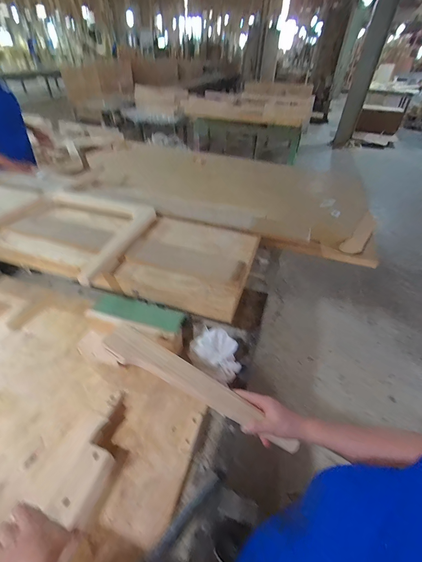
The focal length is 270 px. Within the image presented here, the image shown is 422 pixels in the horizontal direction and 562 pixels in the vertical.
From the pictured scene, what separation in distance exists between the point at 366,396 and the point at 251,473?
2.561ft

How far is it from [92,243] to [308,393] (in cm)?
133.7

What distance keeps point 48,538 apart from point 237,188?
169.6cm

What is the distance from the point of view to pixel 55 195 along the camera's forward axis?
101.3cm

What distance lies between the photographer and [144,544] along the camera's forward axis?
471 millimetres

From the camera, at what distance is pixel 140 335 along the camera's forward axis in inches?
21.66

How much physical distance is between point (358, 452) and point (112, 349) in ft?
1.525

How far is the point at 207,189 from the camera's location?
6.073 feet

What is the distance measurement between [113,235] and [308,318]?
142.4 centimetres

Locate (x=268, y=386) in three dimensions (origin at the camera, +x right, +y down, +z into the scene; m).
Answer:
(0.307, 0.563, 1.423)

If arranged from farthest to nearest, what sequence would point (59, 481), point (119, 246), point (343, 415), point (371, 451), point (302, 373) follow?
point (302, 373), point (343, 415), point (119, 246), point (59, 481), point (371, 451)

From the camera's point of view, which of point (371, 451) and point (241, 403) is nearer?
point (371, 451)

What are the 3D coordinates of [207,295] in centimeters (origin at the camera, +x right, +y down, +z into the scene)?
(-0.9, 4.0, 72.6)

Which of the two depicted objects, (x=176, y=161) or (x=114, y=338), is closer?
(x=114, y=338)

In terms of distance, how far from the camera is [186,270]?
0.781 meters

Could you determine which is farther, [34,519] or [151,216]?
[151,216]

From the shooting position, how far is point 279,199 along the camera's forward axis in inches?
65.34

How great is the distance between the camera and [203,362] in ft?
2.322

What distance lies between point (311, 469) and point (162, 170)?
1920 mm

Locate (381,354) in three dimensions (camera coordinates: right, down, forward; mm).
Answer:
(1079, 469, 1689)

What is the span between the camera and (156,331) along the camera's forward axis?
653mm

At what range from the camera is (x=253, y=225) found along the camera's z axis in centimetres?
107.8

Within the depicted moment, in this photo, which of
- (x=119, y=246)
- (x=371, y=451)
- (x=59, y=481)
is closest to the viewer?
(x=371, y=451)
